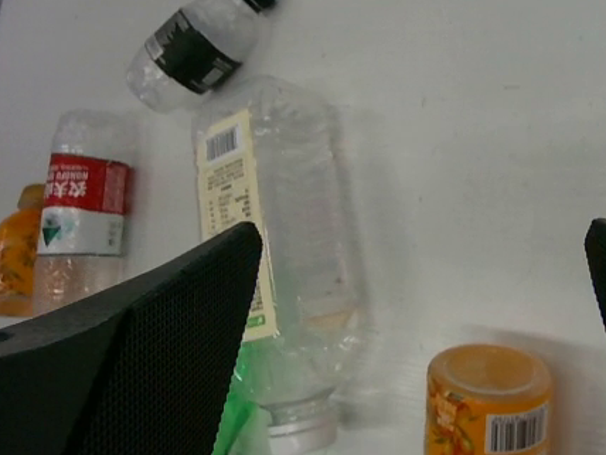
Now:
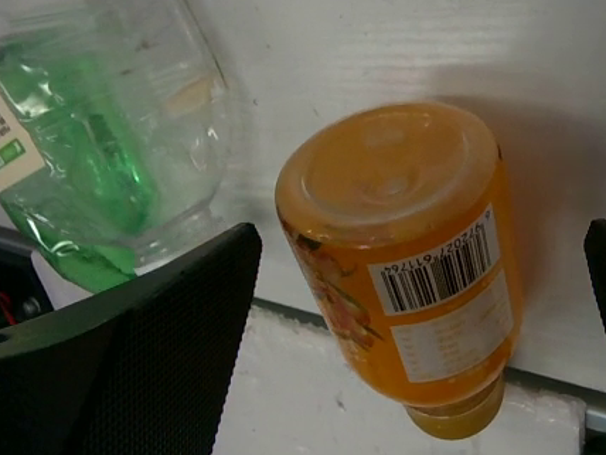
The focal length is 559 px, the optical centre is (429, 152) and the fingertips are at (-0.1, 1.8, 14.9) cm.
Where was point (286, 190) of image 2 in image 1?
[440, 370]
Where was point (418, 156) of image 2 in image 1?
[511, 371]
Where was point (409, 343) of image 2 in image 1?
out of view
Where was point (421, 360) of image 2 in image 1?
out of view
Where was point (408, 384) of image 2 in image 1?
out of view
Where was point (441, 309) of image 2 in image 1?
out of view
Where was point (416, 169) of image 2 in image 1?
[512, 376]
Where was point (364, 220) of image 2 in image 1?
[489, 393]
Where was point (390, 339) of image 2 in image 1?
out of view
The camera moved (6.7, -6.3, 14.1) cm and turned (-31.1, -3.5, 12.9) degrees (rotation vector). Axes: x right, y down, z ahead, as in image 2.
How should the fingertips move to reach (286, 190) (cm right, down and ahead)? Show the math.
Same point in image 1: (440, 370)
Lens distortion: small
With the camera's turn undone = (440, 370) rotated by (31.1, 3.5, -12.9) degrees = (486, 47)
Disparity in x = 486 − 286 = 200 px
Pixels from centre = 486 − 429 = 57 px
Depth = (focal length × move right − pixels from centre × move ahead) ÷ disparity = (559 × 6.7 − 57 × 14.1) ÷ 200 = (3745.3 − 803.7) ÷ 200 = 2941.6 ÷ 200 = 14.7 cm
Right of the camera = (x − centre x) × depth ÷ focal length = (286 − 429) × 14.7 ÷ 559 = -3.8 cm
Down from the camera = (y − centre y) × depth ÷ focal length = (190 − 152) × 14.7 ÷ 559 = 1.0 cm
Offset = (right, down, depth) − fingertips = (-3.8, 1.0, 14.7) − (-0.1, 1.8, 14.9) = (-3.7, -0.8, -0.2) cm
Is that point where the fingertips would close? maybe
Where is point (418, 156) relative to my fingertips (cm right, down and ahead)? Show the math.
Same point in image 1: (511, 371)
Lens distortion: small
With the camera's turn undone = (511, 371) rotated by (31.1, 3.5, -12.9) degrees = (553, 33)
Disparity in x = 553 − 418 = 135 px
Pixels from centre = 553 − 429 = 124 px
Depth = (focal length × move right − pixels from centre × move ahead) ÷ disparity = (559 × 6.7 − 124 × 14.1) ÷ 135 = (3745.3 − 1748.4) ÷ 135 = 1996.9 ÷ 135 = 14.8 cm
Right of the camera = (x − centre x) × depth ÷ focal length = (418 − 429) × 14.8 ÷ 559 = -0.3 cm
Down from the camera = (y − centre y) × depth ÷ focal length = (156 − 152) × 14.8 ÷ 559 = 0.1 cm
Offset = (right, down, depth) − fingertips = (-0.3, 0.1, 14.8) − (-0.1, 1.8, 14.9) = (-0.2, -1.7, -0.1) cm
Is that point where the fingertips would close? maybe
